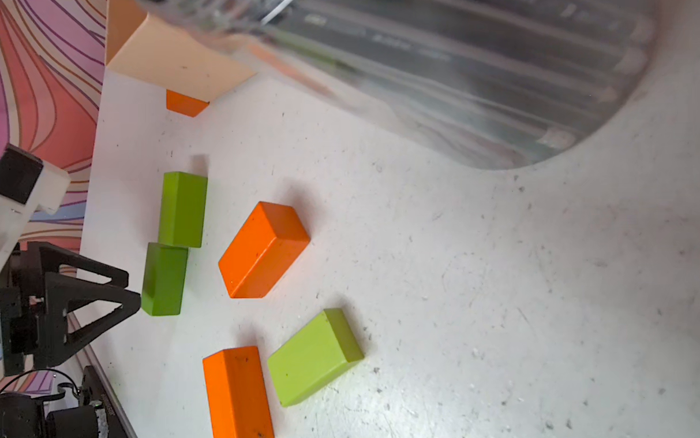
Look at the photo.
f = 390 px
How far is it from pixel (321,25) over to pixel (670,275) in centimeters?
13.6
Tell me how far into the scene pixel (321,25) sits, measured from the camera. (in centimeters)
8.2
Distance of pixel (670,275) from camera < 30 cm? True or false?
True.
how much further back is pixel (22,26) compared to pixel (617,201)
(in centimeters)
34.8
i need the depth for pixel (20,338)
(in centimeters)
23.5
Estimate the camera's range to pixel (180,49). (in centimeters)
25.3
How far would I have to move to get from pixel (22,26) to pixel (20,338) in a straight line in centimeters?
50.9
